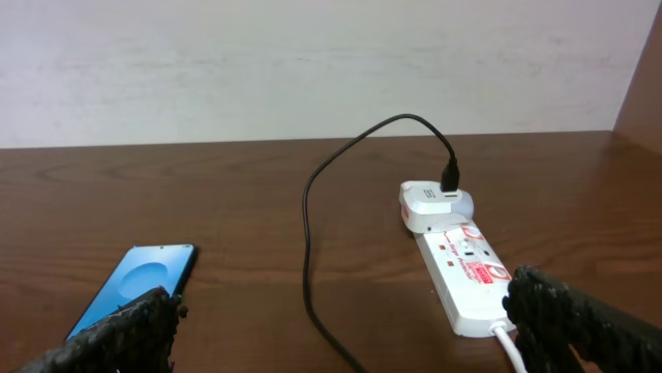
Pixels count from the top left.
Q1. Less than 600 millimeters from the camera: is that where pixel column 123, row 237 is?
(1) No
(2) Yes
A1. 2

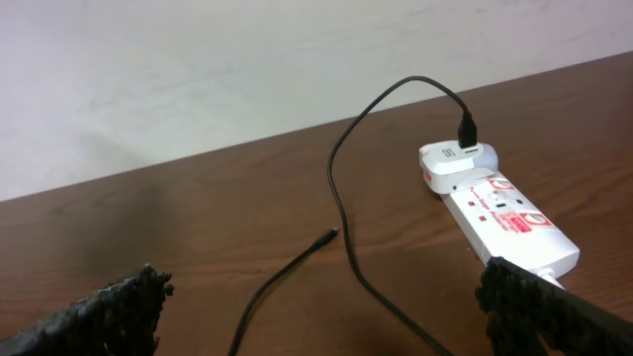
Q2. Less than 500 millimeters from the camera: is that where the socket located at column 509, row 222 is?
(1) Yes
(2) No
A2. 1

